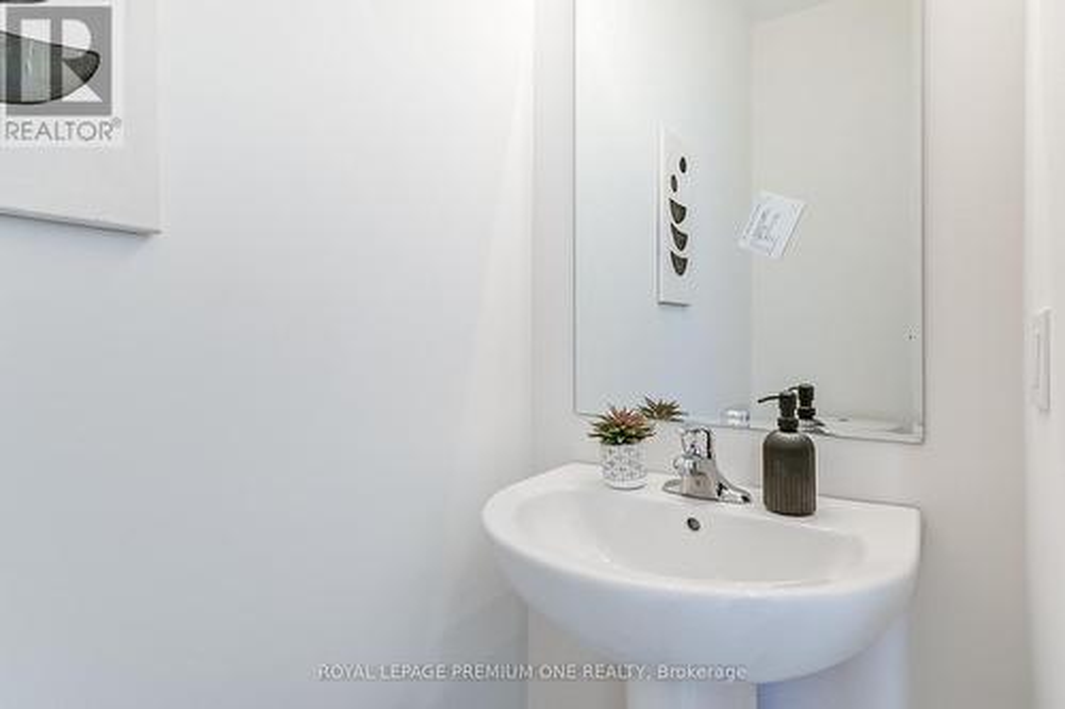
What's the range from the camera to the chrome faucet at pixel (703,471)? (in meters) Close to 1.008 meters.
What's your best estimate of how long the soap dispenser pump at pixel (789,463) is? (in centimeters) Around 16.3 centimeters, longest side.
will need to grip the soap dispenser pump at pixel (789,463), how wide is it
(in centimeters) Best guess: 7.0 centimeters.
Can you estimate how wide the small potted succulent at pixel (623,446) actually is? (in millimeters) 80 millimeters, roughly.
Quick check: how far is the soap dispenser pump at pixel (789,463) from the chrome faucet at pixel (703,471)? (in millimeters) Somewhere around 124 millimeters.
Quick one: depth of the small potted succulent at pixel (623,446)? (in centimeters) I'd estimate 106.3 centimeters.
